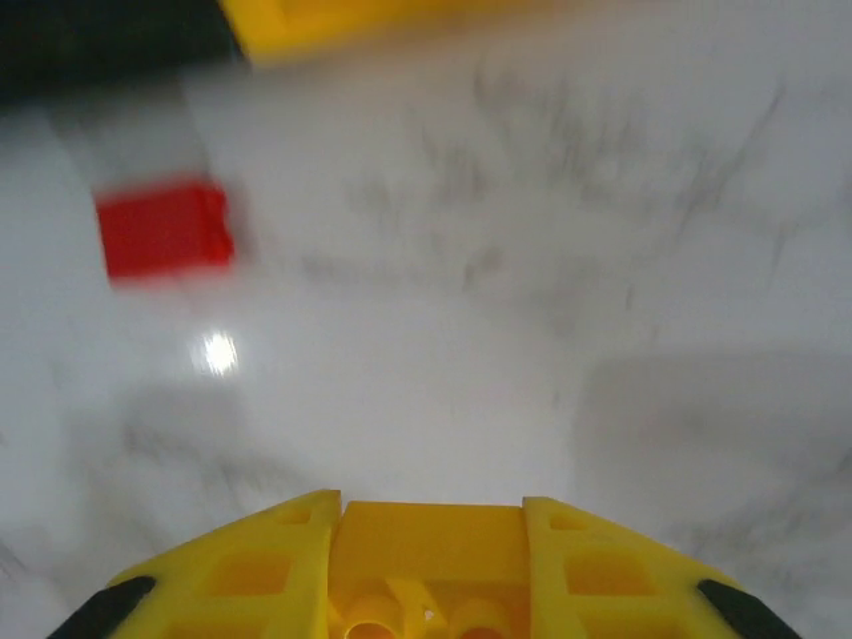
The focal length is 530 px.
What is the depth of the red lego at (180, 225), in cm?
17.7
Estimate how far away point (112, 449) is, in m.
0.199
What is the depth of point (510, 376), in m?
0.175
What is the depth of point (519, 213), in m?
0.172
